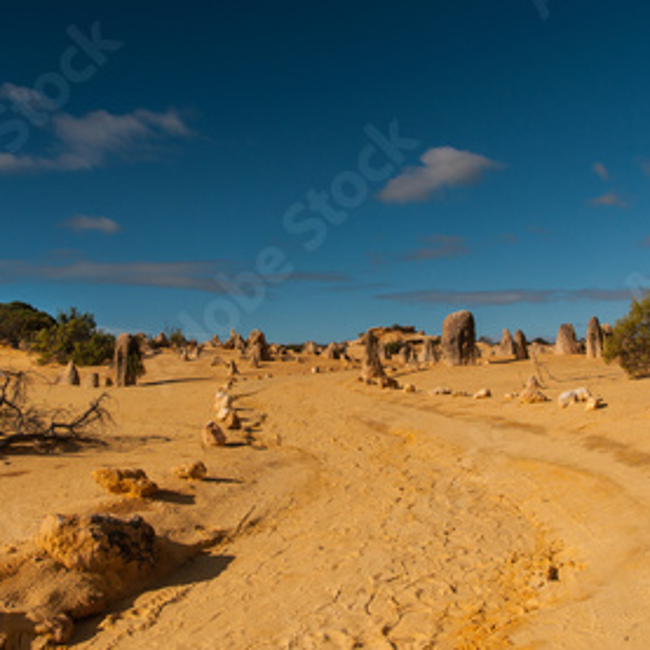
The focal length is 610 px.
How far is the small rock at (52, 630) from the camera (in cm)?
460.9
